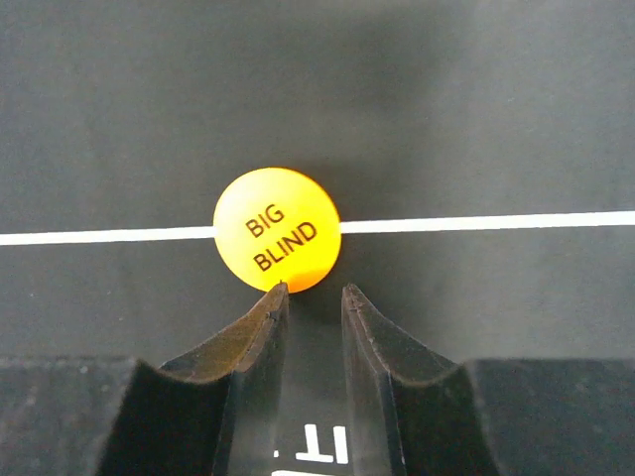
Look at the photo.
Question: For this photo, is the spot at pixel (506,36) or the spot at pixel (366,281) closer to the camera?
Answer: The spot at pixel (506,36)

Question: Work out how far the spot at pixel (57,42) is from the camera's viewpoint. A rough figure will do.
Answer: About 14 cm

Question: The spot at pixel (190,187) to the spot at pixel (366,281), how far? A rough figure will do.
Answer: About 8 cm

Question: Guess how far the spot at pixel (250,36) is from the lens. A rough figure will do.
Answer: About 13 cm

